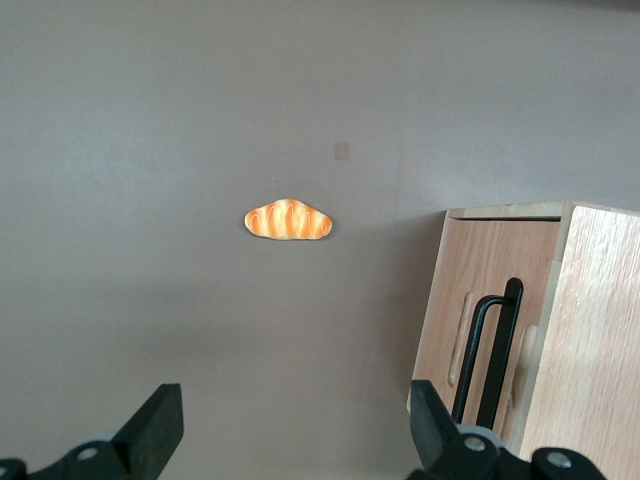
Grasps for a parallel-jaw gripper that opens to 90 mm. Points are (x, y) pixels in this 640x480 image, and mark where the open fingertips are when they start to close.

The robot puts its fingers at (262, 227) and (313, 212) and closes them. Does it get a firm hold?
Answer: No

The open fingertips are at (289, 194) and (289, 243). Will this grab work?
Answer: Yes

